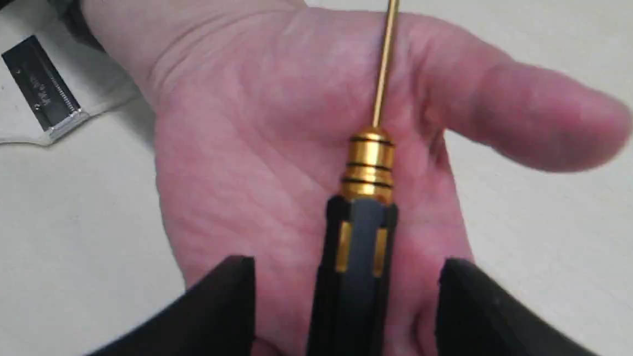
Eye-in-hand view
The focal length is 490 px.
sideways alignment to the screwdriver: Right by 0.004 meters
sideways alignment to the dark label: Left by 0.216 meters
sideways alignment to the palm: Left by 0.026 meters
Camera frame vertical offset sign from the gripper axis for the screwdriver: Up
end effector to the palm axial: 0.025 meters
